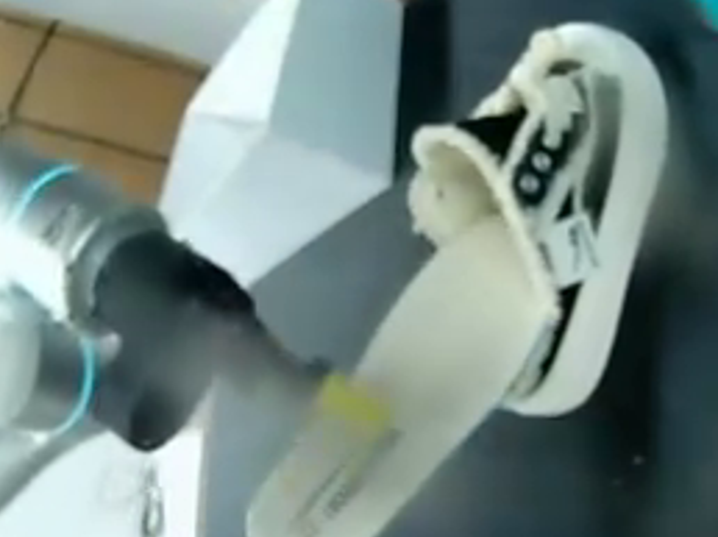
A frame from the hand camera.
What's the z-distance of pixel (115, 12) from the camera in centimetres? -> 168.7 cm
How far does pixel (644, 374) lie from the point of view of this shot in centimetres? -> 29.2 cm
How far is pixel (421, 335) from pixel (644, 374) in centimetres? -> 12.5 cm
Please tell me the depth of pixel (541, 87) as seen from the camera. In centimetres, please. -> 32.6 cm
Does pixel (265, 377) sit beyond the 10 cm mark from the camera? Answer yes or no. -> Yes
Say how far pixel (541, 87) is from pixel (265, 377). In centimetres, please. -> 22.5 cm
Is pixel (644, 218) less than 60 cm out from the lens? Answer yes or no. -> Yes
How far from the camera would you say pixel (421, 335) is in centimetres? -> 30.9 cm
